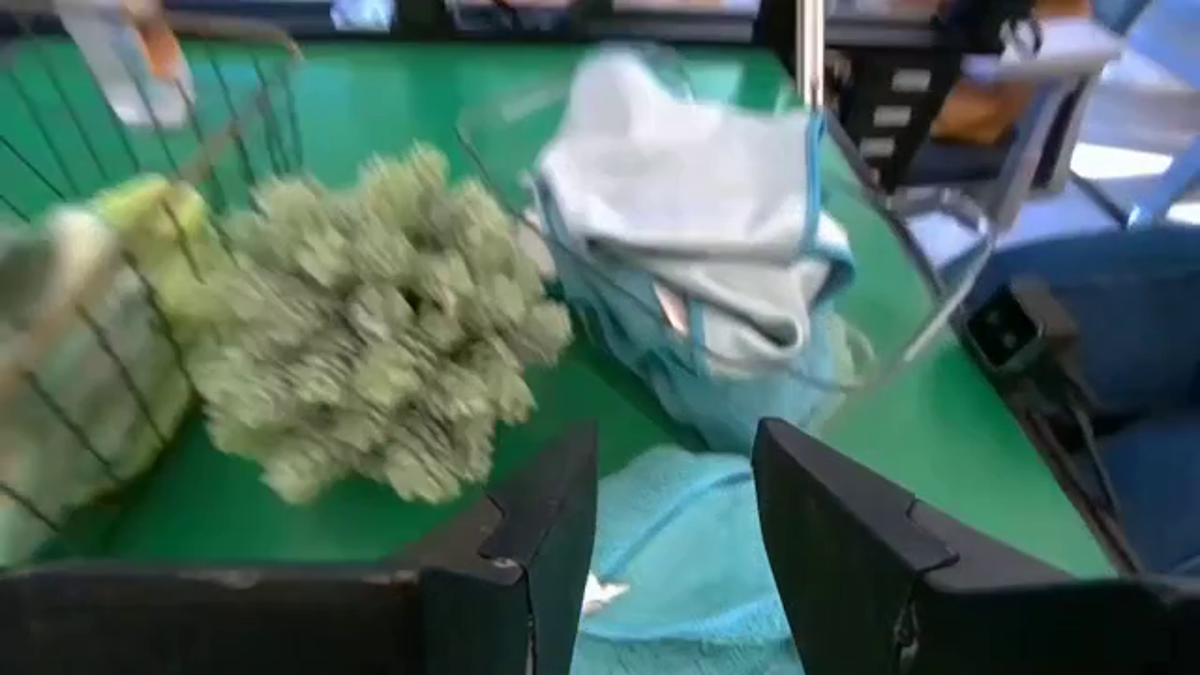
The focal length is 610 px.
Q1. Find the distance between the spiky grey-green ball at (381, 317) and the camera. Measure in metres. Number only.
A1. 0.201

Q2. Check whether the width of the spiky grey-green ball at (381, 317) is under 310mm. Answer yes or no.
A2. Yes

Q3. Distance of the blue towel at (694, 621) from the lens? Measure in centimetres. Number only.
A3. 23.0

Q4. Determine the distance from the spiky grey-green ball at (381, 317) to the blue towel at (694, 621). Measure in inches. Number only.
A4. 6.3

